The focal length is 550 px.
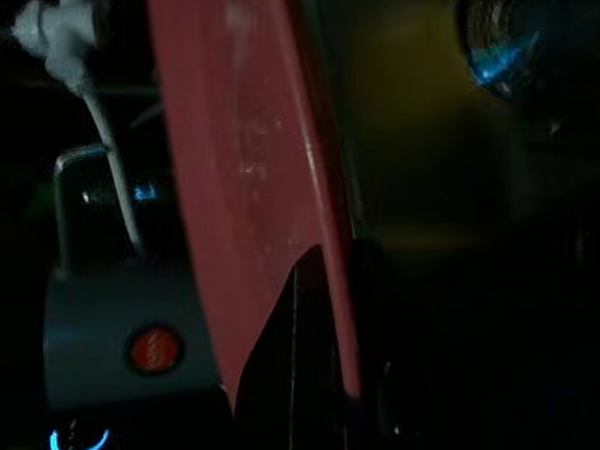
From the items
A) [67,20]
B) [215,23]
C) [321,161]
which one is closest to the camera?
[321,161]

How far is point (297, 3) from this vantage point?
0.07m

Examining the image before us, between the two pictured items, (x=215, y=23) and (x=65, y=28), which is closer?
(x=215, y=23)

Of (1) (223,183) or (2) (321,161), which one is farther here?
(1) (223,183)

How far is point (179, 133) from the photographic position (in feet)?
0.76

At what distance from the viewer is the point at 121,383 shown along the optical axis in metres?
0.43

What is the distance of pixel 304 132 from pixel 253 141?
0.354ft

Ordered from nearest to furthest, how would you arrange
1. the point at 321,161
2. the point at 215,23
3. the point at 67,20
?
1. the point at 321,161
2. the point at 215,23
3. the point at 67,20

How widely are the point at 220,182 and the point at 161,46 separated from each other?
60 millimetres

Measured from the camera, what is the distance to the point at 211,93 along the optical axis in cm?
20.3

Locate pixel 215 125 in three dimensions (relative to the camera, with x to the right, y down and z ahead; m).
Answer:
(-0.033, -0.039, 0.210)

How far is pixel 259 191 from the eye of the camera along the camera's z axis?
7.26 inches

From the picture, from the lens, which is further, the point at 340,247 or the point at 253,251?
the point at 253,251

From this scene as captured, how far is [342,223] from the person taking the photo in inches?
2.97

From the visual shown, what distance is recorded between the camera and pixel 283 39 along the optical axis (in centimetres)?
7.2

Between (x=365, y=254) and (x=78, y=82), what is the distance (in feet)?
1.20

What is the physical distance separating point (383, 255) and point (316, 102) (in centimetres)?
2.7

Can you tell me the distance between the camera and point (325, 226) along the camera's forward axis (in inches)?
2.94

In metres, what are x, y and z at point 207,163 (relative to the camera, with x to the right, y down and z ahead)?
(-0.038, -0.026, 0.225)

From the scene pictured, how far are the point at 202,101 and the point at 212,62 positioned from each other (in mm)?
24

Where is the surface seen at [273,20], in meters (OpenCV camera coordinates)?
(-0.004, -0.028, 0.072)

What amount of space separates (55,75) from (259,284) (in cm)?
28.1

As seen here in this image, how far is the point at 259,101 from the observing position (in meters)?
0.16
